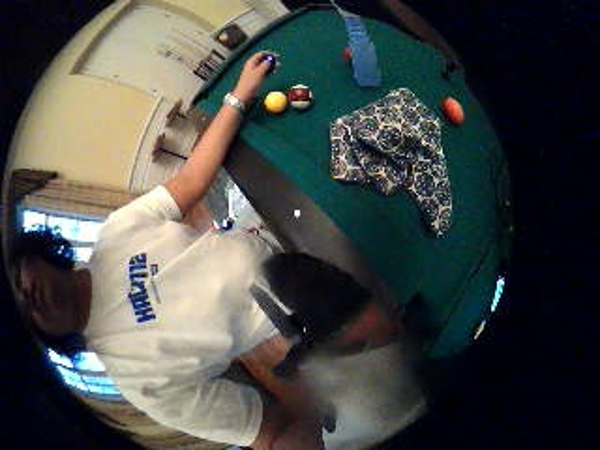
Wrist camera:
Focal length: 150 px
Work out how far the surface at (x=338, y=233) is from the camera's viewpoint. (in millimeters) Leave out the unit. 209
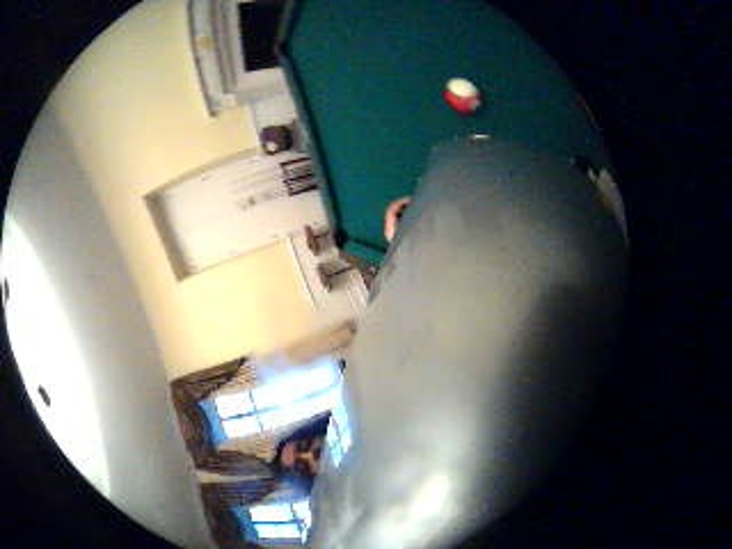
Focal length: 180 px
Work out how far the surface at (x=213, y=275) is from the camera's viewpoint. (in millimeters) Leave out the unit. 2449
